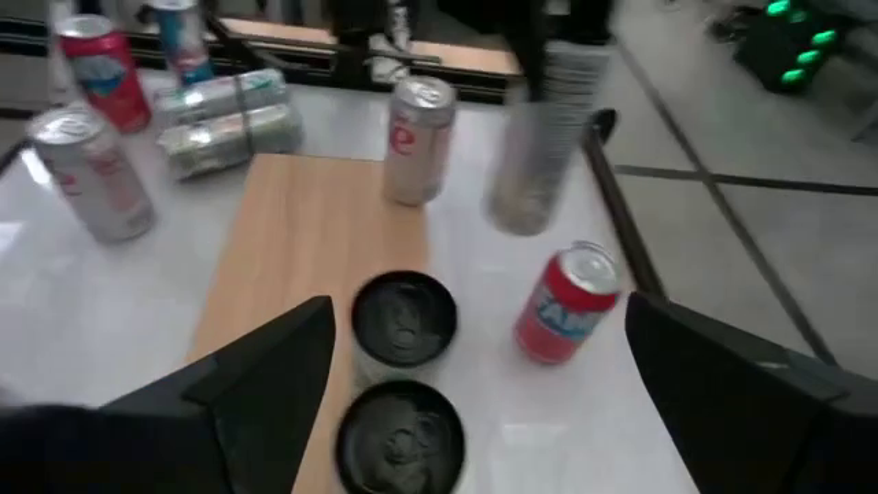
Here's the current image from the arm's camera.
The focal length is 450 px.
finger alignment to the slim can at (425, 96) (inches; positive means right and up) = (-1.0, 1.6)
fingertip-to-red can at (574, 295) lateral offset (inches; positive means right) = 3.7
TCP to the red can at (574, 295) along tool axis (inches) = 8.7
fingertip plane to the slim can at (425, 96) (inches) = 13.2
